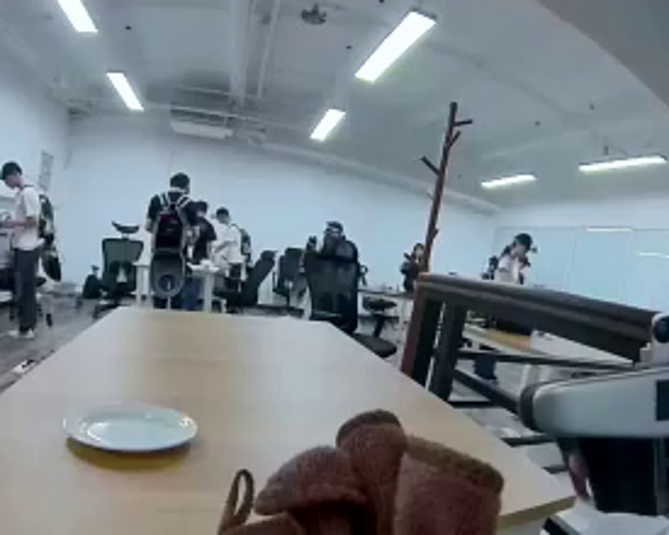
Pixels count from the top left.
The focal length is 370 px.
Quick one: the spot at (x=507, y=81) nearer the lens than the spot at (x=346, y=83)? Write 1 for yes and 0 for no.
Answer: 1
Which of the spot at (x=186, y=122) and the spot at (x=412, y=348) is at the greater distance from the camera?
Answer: spot at (x=186, y=122)
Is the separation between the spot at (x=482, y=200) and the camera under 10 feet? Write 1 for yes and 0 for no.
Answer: 0
